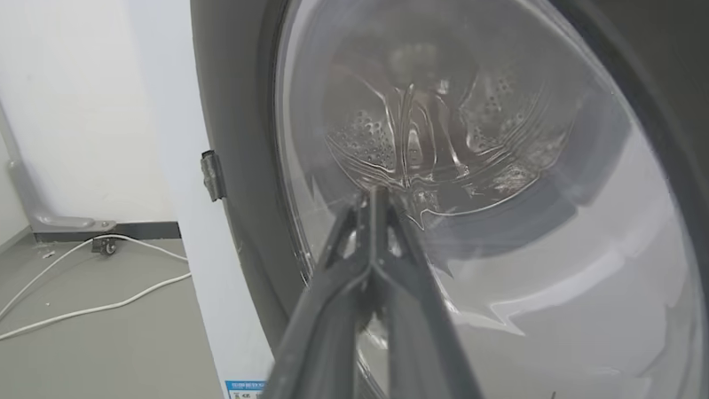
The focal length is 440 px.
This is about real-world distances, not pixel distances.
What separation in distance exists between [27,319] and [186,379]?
1.475ft

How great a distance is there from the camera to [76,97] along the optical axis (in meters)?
1.040

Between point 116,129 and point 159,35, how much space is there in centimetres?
79.8

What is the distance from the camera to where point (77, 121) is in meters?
1.069

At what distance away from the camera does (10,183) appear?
3.669 feet

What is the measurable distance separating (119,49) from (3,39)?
0.268 m

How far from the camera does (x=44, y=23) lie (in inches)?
37.68

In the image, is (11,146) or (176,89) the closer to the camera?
(176,89)

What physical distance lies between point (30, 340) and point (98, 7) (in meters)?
0.708

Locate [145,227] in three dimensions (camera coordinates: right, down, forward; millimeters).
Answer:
(-561, 75, 1215)

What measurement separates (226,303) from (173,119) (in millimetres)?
227

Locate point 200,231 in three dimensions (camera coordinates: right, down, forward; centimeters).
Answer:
(-16.4, 3.5, 48.0)

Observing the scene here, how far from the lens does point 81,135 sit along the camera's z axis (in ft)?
3.570

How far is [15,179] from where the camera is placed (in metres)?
1.128

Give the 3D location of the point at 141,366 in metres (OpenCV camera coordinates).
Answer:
(-0.390, 0.307, 0.835)

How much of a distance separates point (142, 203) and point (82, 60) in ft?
1.236

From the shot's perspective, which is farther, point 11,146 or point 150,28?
point 11,146

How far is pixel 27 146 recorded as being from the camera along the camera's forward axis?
3.644 ft

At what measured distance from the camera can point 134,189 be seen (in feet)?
3.792

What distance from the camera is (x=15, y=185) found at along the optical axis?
3.720 ft
